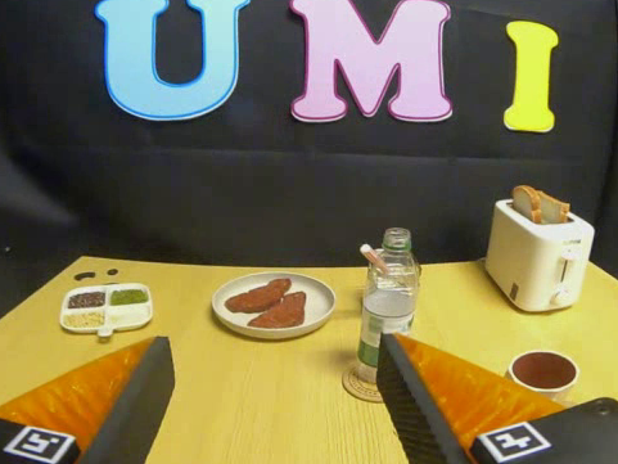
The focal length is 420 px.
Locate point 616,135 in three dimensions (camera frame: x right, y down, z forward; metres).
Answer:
(0.941, -0.287, 1.000)

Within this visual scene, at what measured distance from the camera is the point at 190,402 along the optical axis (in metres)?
0.450

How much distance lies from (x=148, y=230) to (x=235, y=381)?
488mm

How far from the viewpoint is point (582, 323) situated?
57.8 cm

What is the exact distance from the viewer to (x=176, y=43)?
0.726 metres

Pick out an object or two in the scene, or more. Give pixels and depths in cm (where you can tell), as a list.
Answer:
- white plate [274, 305]: 70.3 cm
- white toaster [540, 256]: 60.0 cm
- clear plastic bottle [388, 307]
- white cup [544, 372]: 38.9 cm
- round coaster [364, 384]: 48.7 cm

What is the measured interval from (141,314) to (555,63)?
1.125 m

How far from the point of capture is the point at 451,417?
0.321 ft

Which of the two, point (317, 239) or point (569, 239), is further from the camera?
point (317, 239)

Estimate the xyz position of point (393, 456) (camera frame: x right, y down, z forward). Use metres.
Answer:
(0.087, 0.265, 0.364)

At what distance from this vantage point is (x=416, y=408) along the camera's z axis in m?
0.108

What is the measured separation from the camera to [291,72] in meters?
0.776

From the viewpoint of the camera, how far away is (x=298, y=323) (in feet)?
2.108

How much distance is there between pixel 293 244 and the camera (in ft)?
2.945

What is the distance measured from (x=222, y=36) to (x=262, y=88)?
0.147 m

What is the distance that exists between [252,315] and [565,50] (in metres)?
1.045

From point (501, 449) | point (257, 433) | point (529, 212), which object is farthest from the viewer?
point (529, 212)
